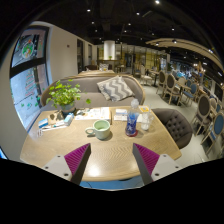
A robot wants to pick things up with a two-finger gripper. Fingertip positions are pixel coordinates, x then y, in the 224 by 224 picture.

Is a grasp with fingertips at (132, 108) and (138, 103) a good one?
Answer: Yes

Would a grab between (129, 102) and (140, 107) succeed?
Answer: Yes

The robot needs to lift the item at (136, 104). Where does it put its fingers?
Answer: [[127, 105], [141, 105]]

